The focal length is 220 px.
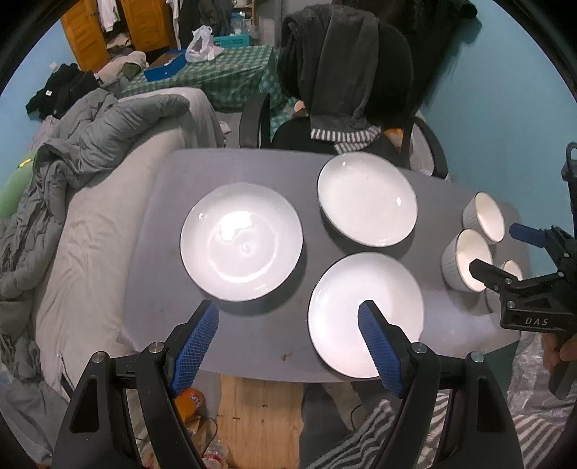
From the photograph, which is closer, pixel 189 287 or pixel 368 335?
pixel 368 335

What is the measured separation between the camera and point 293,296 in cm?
29.3

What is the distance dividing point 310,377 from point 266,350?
0.234ft

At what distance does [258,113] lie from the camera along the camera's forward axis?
50.1 centimetres

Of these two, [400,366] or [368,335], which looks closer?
[400,366]

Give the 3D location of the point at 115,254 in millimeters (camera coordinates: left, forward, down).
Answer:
(514, 522, 33)

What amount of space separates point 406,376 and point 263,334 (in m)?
0.24

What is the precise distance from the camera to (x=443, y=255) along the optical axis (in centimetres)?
31.5

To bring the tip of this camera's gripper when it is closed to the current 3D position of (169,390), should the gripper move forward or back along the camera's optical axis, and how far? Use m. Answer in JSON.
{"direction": "back", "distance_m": 0.075}

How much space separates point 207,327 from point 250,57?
1556mm

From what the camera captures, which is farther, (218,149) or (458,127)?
(458,127)

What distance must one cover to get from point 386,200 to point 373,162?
0.221 ft

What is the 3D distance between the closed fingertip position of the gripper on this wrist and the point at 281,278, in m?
0.15

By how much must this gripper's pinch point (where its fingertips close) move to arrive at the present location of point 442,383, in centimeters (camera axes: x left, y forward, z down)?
(-6.0, -7.4, 1.9)

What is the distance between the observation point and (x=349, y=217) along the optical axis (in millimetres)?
324

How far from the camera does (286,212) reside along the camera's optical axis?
1.019 feet

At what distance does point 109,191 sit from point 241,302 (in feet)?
2.25

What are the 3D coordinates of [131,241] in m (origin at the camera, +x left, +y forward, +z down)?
(0.461, 0.544, -0.005)

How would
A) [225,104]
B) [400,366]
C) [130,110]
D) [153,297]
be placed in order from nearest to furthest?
1. [400,366]
2. [153,297]
3. [130,110]
4. [225,104]

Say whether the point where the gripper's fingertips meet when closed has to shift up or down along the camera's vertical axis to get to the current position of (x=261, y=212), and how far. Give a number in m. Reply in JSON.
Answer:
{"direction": "up", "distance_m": 0.079}

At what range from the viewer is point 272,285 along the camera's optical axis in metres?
0.28

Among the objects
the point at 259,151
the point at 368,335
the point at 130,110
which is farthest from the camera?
the point at 130,110

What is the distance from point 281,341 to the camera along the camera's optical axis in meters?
0.27

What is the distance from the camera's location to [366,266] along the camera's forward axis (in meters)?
0.30

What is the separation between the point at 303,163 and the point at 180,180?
0.707ft

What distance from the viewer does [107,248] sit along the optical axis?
0.52 m

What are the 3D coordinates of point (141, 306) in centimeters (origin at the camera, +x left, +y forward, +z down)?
(21.3, 26.8, 9.3)
